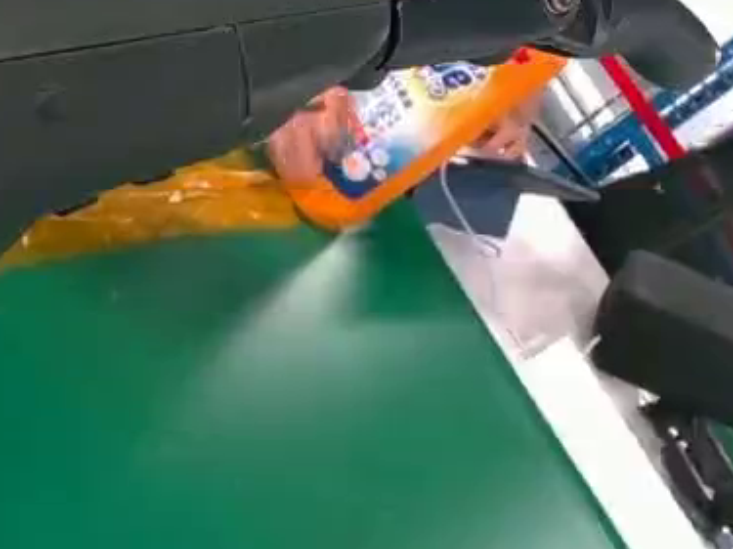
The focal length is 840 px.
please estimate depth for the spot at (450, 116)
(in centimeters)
56.3 centimeters or so.
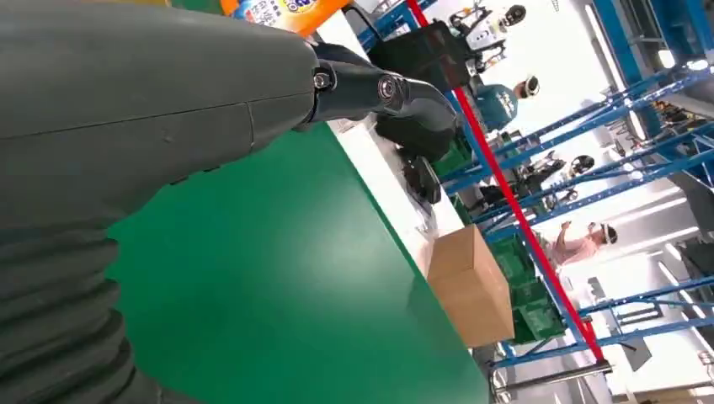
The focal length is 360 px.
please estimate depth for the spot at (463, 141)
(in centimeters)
231.0 centimeters or so.
